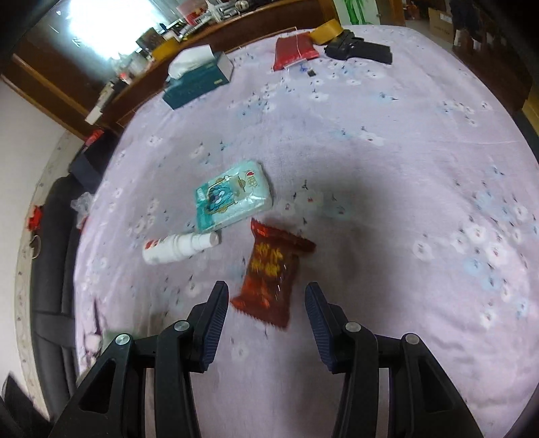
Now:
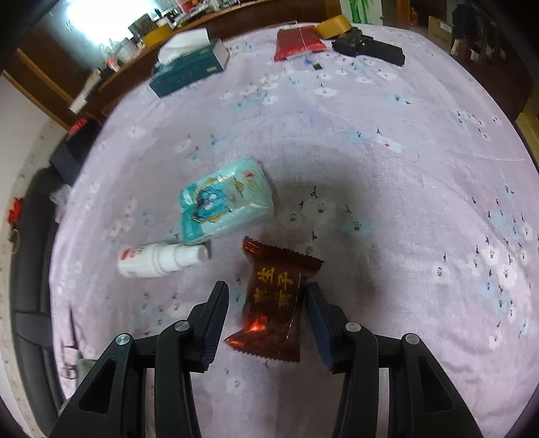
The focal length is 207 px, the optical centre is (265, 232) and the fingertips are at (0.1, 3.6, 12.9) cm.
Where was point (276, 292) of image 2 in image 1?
[267, 262]
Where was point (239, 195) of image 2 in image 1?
[242, 190]
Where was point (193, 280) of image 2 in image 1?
[206, 264]
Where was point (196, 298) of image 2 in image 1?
[208, 278]
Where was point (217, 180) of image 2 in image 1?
[224, 179]
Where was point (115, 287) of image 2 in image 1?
[139, 275]
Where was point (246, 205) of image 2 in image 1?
[247, 197]
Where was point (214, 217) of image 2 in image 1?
[222, 208]
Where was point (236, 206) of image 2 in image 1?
[239, 198]
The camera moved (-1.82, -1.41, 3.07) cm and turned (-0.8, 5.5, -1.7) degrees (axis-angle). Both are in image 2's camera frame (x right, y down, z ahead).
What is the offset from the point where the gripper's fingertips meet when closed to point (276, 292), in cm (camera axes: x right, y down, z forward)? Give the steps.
In image 1: (267, 262)
Lens distortion: small
With the camera's turn undone = (267, 262) rotated by (0.8, -5.5, 1.7) degrees = (246, 259)
Disparity in y = 259 - 292 = -33 px
Pixels from centre = 259 - 232 = 27 px
Depth = (focal length * move down - pixels from centre * move ahead) / disparity = (207 * (-1.41) - 27 * 3.07) / (-33) = (-291.87 - 82.89) / (-33) = -374.76 / (-33) = 11.4 cm
Right of the camera = (x - centre x) * depth / focal length = (276 - 265) * 11.4 / 207 = 0.6 cm
Down from the camera = (y - centre y) * depth / focal length = (292 - 232) * 11.4 / 207 = 3.3 cm
From the fingertips = (right, down, depth) - fingertips = (0.6, 3.3, 11.4) - (0.1, 3.6, 12.9) = (0.5, -0.3, -1.5) cm
Between the fingers? yes
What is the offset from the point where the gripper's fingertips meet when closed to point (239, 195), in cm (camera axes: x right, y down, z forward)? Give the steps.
In image 1: (242, 190)
Lens distortion: small
With the camera's turn undone = (242, 190) rotated by (0.8, -5.5, 1.7) degrees = (223, 185)
Disparity in x = 223 - 239 = -16 px
Pixels from centre = 223 - 265 = -42 px
Depth = (focal length * move right - pixels from centre * move ahead) / disparity = (207 * (-1.82) - (-42) * 3.07) / (-16) = (-376.74 - (-128.94)) / (-16) = -247.8 / (-16) = 15.5 cm
Right of the camera = (x - centre x) * depth / focal length = (239 - 265) * 15.5 / 207 = -1.9 cm
Down from the camera = (y - centre y) * depth / focal length = (195 - 232) * 15.5 / 207 = -2.8 cm
From the fingertips = (right, down, depth) - fingertips = (-1.9, -2.8, 15.5) - (0.1, 3.6, 12.9) = (-2.0, -6.4, 2.6) cm
Between the fingers? no
